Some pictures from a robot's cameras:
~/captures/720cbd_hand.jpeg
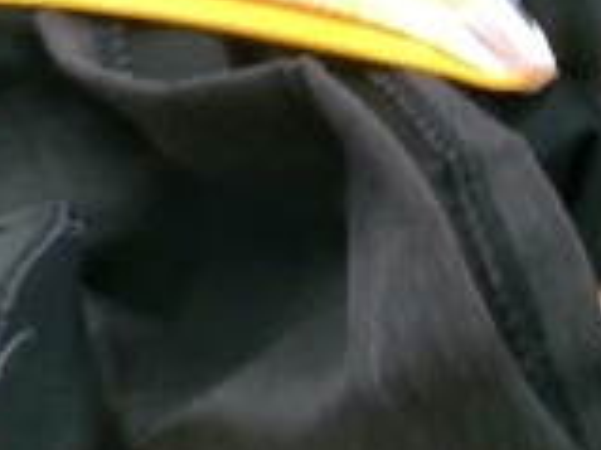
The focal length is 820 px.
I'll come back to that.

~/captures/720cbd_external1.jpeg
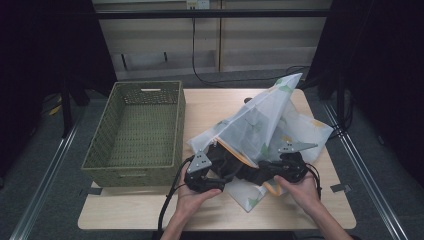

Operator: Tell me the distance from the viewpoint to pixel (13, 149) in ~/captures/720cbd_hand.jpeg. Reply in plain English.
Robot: The camera is separated from pixel (13, 149) in ~/captures/720cbd_hand.jpeg by 10.8 cm.
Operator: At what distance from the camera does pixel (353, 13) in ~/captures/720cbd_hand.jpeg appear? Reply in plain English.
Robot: In camera coordinates, pixel (353, 13) in ~/captures/720cbd_hand.jpeg has a depth of 11.9 cm.
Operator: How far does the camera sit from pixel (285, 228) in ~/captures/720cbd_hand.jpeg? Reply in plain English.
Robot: The camera depth at pixel (285, 228) in ~/captures/720cbd_hand.jpeg is 10.1 cm.
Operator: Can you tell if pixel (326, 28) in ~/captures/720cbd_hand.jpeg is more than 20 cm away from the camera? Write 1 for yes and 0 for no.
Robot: 0
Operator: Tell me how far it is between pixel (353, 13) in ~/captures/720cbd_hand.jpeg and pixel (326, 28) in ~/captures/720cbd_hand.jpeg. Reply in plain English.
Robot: Pixel (353, 13) in ~/captures/720cbd_hand.jpeg and pixel (326, 28) in ~/captures/720cbd_hand.jpeg sit about 0.5 cm from each other.
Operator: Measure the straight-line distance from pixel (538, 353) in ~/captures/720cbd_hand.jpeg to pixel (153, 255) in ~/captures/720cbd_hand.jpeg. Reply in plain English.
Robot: Measured in 3D, the distance from pixel (538, 353) in ~/captures/720cbd_hand.jpeg to pixel (153, 255) in ~/captures/720cbd_hand.jpeg is 4.9 cm.
